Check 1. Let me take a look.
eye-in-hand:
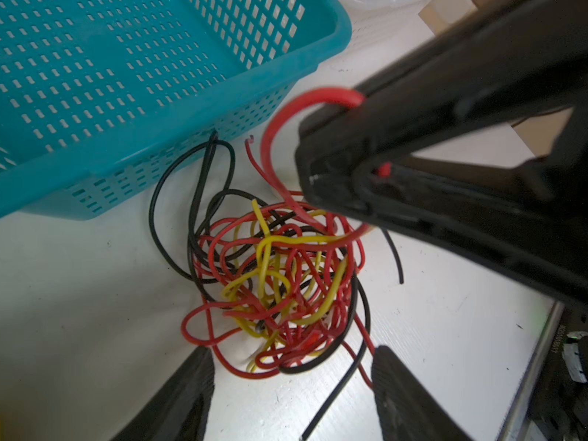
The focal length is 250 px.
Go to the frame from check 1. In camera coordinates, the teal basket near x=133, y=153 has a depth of 4.1 in.
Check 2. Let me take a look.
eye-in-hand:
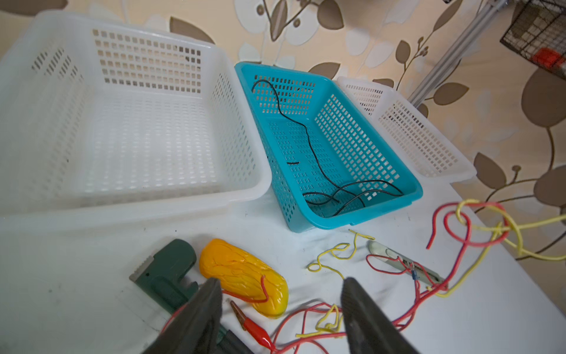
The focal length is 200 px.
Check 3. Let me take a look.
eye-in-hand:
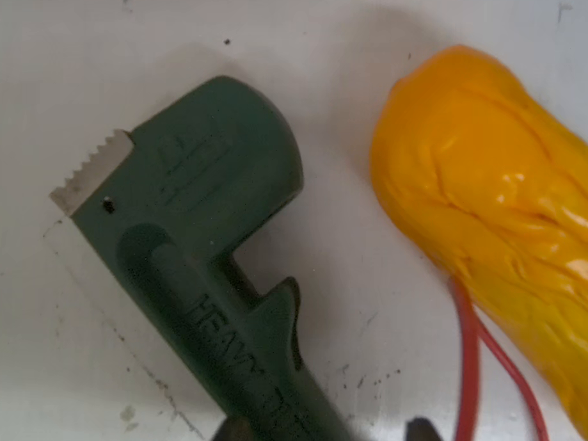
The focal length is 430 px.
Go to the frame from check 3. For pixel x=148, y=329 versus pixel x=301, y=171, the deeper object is pixel x=148, y=329.
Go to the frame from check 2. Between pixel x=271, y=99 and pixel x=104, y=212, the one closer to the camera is pixel x=104, y=212.
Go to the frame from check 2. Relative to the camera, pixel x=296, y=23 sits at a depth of 17.8 in.
